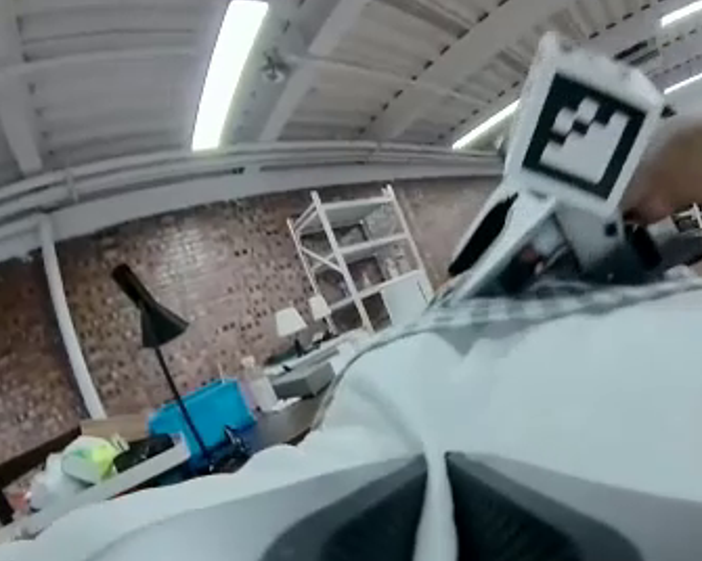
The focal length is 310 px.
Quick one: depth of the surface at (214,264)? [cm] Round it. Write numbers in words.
Two hundred eighty-eight centimetres
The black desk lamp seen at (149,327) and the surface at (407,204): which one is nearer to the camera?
The black desk lamp seen at (149,327)
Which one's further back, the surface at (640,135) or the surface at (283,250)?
The surface at (283,250)
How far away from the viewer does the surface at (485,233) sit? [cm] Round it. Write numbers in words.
Twenty-four centimetres
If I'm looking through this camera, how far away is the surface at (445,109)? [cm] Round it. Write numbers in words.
Three hundred eighty-eight centimetres
